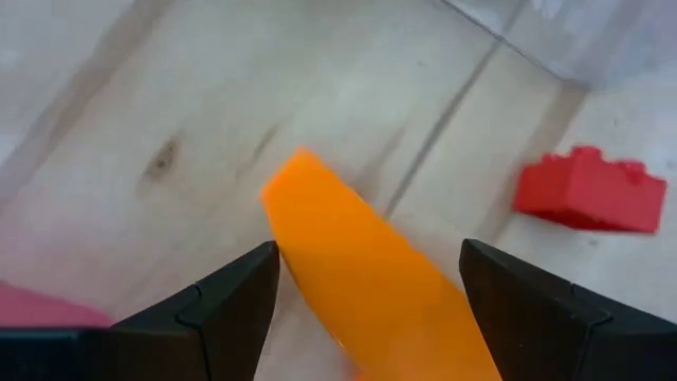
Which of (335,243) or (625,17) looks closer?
(335,243)

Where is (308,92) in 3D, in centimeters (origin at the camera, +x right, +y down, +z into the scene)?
(-1.3, -4.0, 13.5)

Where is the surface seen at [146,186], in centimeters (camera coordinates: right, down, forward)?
(-7.3, -0.3, 12.8)

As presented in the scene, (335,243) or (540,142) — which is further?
(540,142)

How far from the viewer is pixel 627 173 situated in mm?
110

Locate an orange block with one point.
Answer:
(365, 270)

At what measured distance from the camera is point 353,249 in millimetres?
111

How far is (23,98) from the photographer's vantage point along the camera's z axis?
0.127 m

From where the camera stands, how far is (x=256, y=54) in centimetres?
13.4

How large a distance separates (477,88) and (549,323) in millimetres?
102

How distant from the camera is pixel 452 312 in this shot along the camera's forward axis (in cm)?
10.9

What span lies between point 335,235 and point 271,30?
86 mm

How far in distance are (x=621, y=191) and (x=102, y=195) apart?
0.593 feet

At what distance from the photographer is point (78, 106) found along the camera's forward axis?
0.128 m

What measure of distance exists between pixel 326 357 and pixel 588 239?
0.382 feet

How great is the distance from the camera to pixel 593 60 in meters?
0.145

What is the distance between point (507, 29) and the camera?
0.143 metres
